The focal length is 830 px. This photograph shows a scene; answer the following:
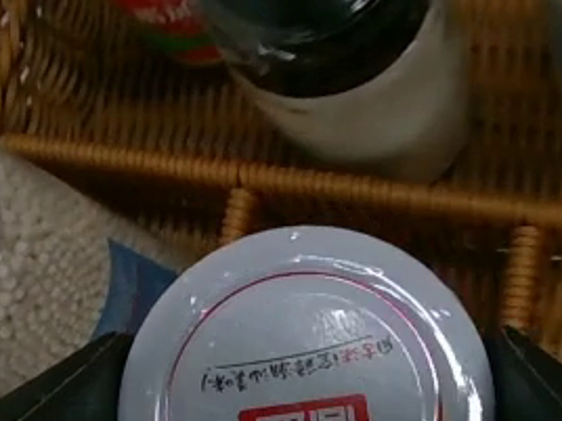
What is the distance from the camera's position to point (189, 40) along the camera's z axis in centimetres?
27.9

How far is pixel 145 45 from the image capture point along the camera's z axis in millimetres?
323

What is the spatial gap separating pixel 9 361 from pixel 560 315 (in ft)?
0.537

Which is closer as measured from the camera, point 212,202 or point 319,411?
point 319,411

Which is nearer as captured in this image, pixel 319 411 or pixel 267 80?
pixel 319 411

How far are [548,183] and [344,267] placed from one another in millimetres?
159

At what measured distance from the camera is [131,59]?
0.325 meters

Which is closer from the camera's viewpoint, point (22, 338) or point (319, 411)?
point (319, 411)

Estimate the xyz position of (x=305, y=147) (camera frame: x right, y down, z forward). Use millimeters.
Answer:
(7, -18, 242)

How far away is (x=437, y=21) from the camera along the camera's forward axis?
0.677 ft

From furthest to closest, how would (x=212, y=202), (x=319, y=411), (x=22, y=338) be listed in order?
(x=212, y=202)
(x=22, y=338)
(x=319, y=411)

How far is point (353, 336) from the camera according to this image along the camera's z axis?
0.412ft

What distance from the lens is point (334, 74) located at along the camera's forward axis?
0.194m

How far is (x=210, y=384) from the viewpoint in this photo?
0.420 feet

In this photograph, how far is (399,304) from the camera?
128 mm

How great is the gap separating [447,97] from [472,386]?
0.135m

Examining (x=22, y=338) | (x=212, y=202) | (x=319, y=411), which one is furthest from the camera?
(x=212, y=202)

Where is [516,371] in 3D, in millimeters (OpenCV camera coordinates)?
(33, 23, 113)

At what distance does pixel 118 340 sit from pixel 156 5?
0.488 feet

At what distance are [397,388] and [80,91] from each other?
0.762ft

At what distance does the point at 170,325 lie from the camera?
0.133 m

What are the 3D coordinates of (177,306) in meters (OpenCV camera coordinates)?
(-0.017, 0.016, 0.134)

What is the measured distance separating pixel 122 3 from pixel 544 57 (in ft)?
0.463
